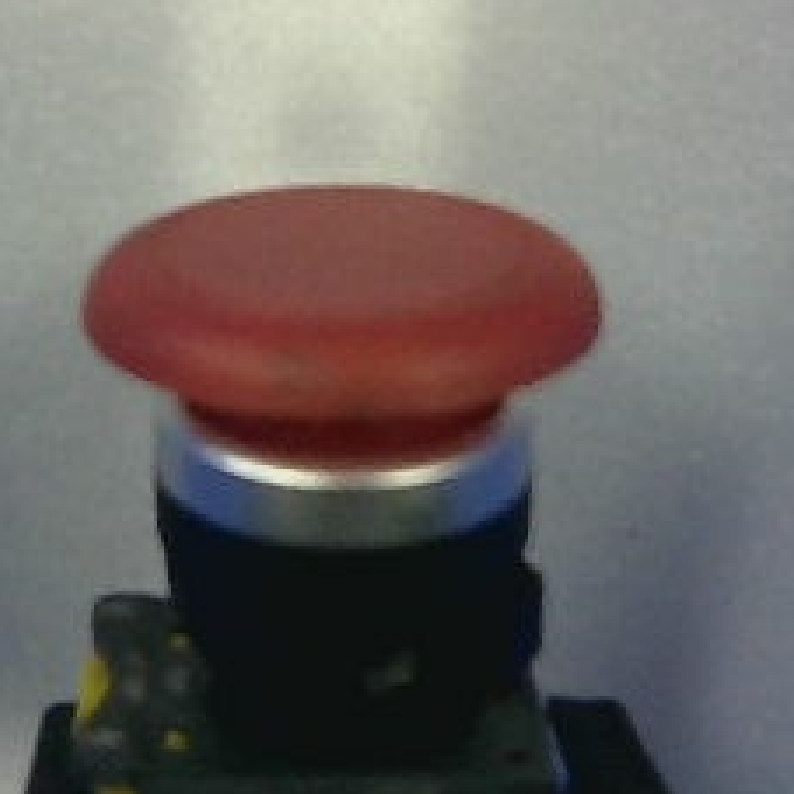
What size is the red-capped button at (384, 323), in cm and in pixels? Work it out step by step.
True size ≈ 4.4 cm
Opposite edges: (85, 323), (599, 323)
Apparent size = 599 - 85 = 514 px
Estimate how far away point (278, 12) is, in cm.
14.8
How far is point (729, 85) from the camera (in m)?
0.150
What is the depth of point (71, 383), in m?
0.159
